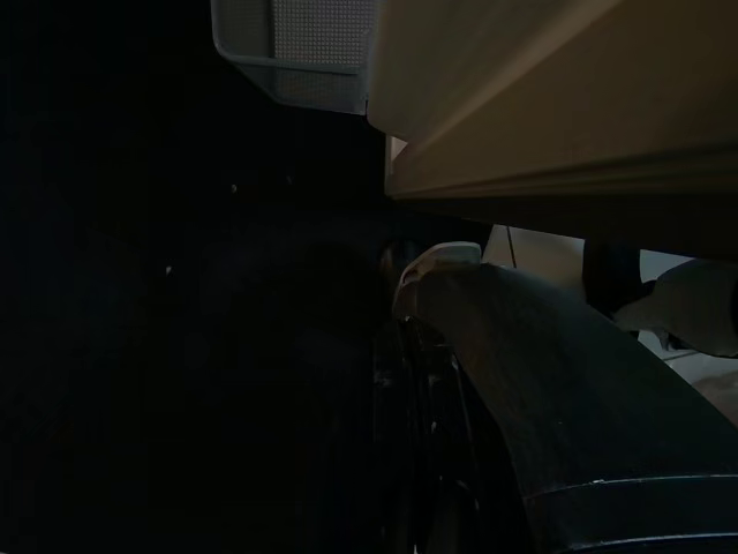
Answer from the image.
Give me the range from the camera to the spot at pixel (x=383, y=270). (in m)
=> It's 0.633 m away.
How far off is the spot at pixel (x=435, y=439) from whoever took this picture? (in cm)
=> Somewhere near 7.4 cm.
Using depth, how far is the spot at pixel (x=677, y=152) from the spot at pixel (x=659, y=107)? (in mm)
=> I get 9 mm.
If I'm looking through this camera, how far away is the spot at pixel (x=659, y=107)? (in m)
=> Around 0.075 m.
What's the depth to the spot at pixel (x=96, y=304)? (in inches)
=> Looks like 23.9 in.
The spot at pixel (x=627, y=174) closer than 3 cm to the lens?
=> No.
